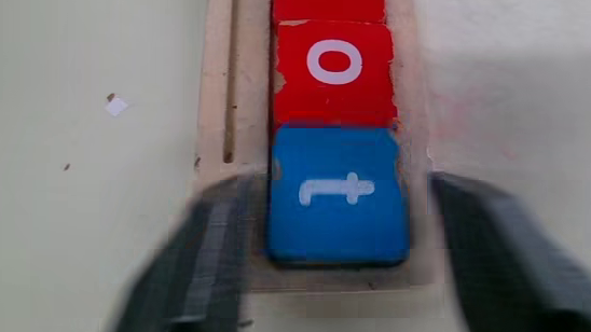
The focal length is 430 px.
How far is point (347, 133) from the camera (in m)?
0.100
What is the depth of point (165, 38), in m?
0.129
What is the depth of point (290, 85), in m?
0.100
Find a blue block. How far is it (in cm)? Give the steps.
Pixel: (339, 205)
Opposite edges: (339, 128), (339, 263)
Apparent size = 263 − 128 = 135 px
Actual size ≈ 3.1 cm
Distance from the camera = focal length × actual size / apparent size = 430 × 3.1 / 135 = 9.9 cm
